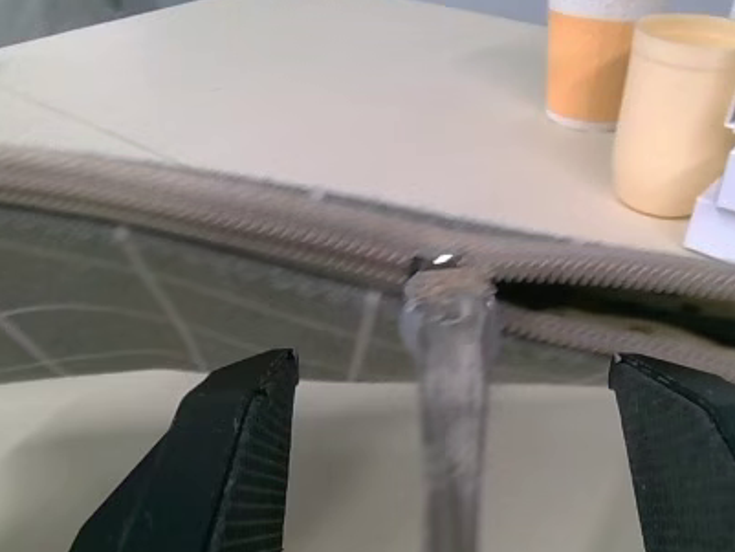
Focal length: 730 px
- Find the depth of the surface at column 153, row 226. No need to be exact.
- 10 cm.
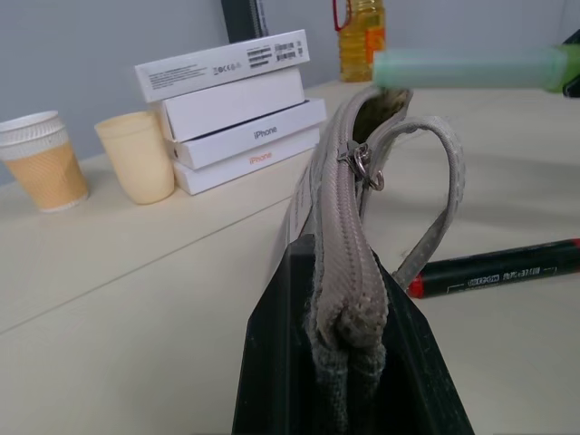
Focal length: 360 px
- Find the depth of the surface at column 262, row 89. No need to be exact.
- 39 cm.
